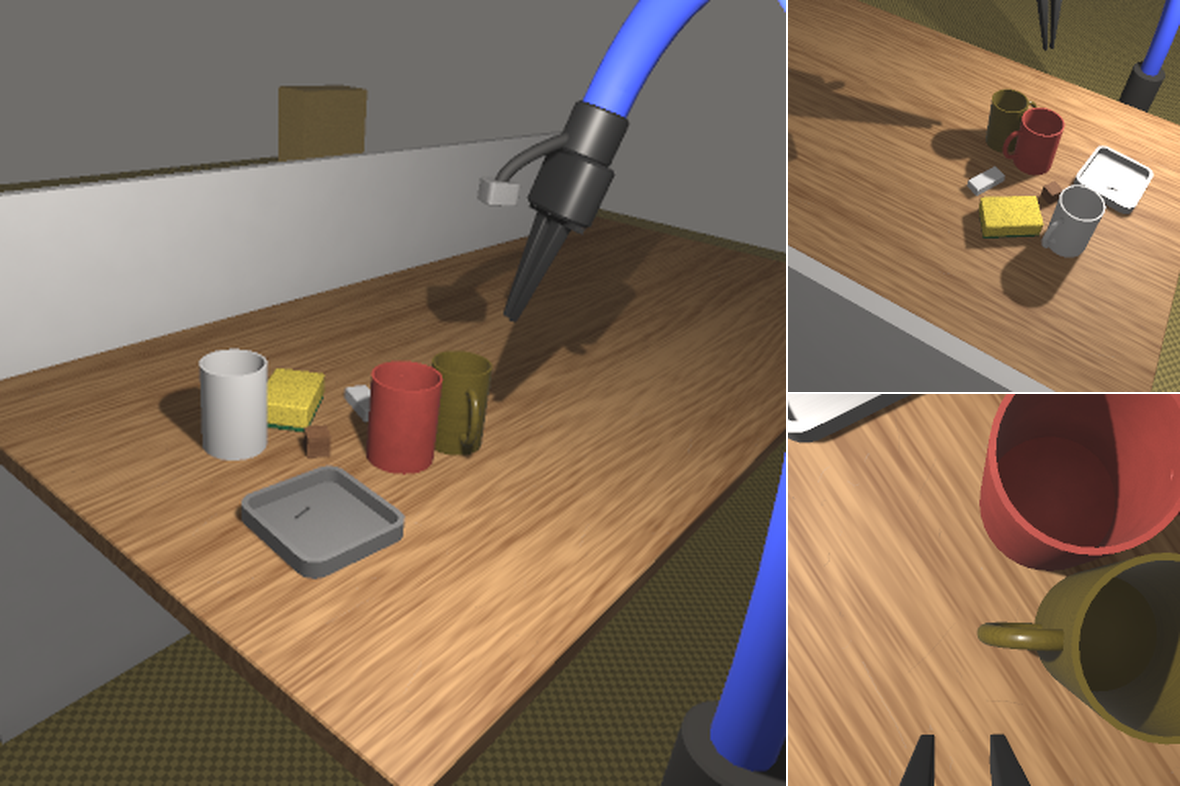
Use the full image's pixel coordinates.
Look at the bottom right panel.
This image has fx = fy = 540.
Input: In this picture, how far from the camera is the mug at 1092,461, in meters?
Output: 0.332 m
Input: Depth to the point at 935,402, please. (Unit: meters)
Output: 0.333 m
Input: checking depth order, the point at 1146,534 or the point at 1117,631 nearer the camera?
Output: The point at 1146,534
